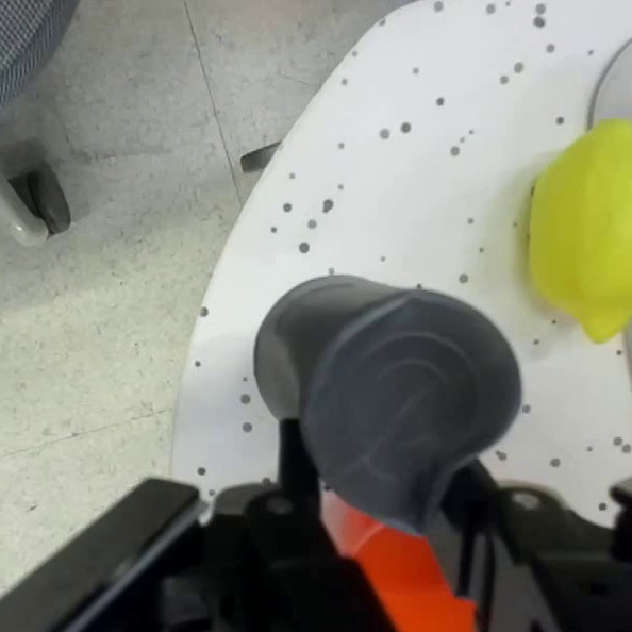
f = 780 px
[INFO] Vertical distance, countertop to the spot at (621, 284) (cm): 3.5
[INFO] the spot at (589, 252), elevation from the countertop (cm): 3.3
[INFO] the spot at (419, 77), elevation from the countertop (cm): 0.0
